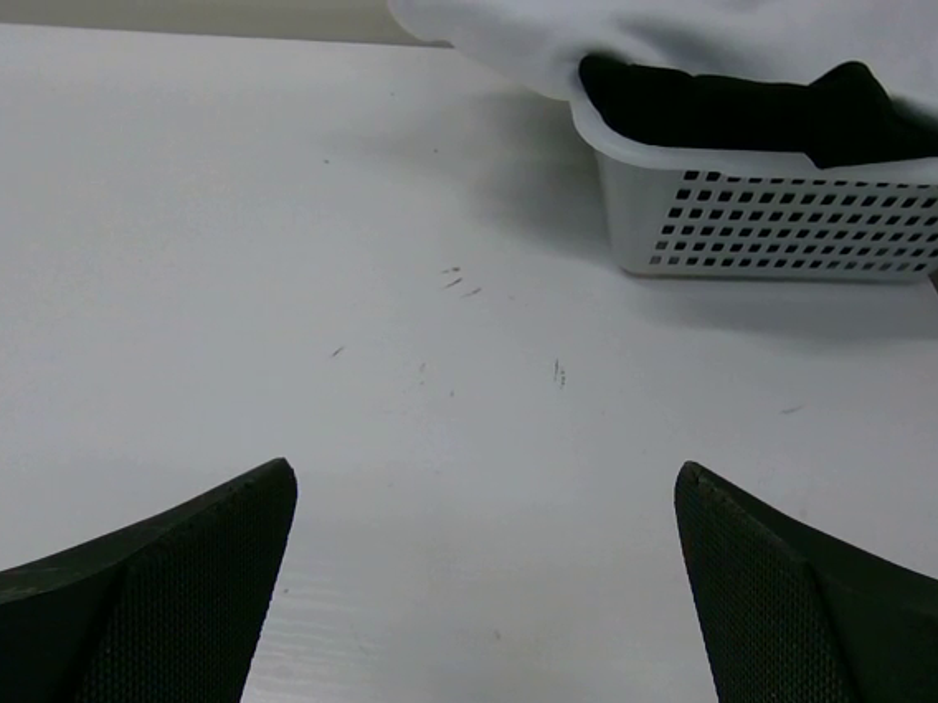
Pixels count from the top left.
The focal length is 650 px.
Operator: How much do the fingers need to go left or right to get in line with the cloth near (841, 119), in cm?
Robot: 14.6 cm to the right
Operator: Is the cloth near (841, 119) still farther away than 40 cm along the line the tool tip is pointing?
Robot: No
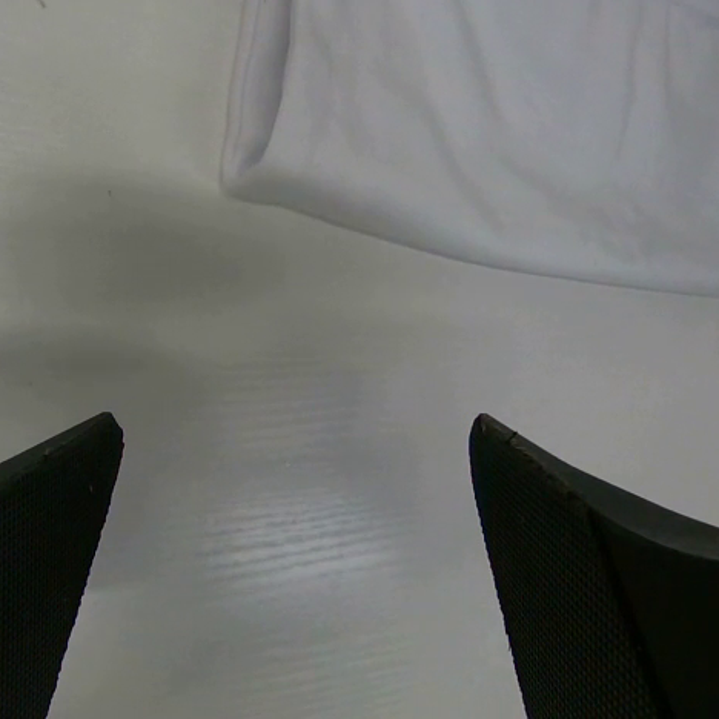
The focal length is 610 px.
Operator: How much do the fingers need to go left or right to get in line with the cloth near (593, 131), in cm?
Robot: 12.1 cm to the right
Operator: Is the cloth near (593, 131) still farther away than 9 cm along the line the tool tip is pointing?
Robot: Yes
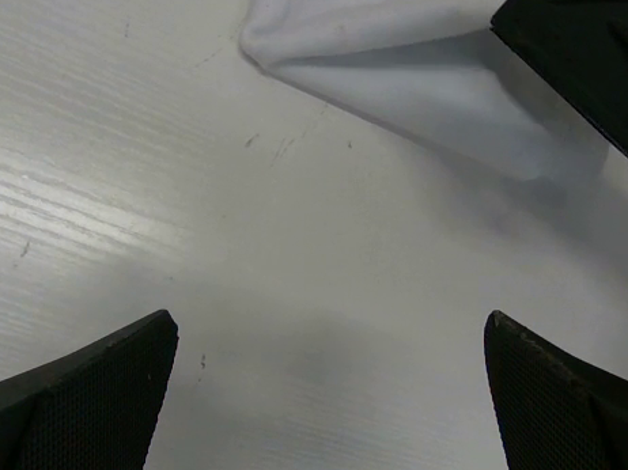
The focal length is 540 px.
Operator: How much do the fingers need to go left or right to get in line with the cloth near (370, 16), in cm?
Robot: 1.5 cm to the right
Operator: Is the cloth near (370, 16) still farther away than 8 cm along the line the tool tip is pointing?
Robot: Yes
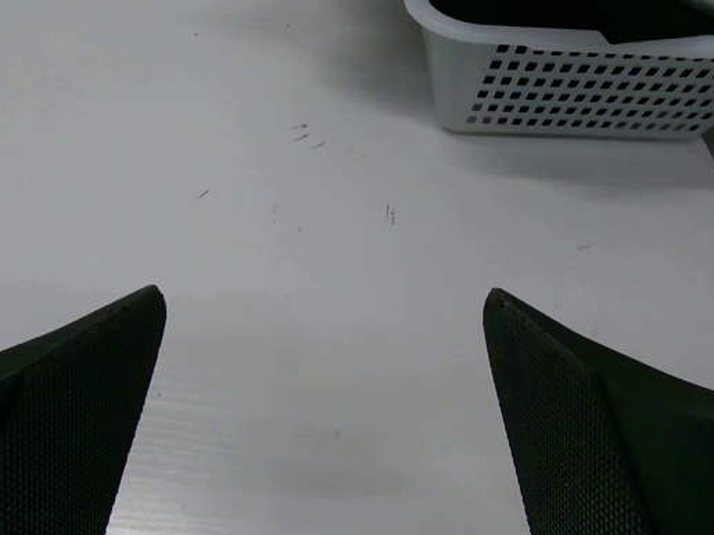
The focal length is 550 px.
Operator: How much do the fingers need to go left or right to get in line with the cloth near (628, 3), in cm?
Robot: 14.8 cm to the right
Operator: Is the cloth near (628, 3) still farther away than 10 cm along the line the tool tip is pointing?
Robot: Yes
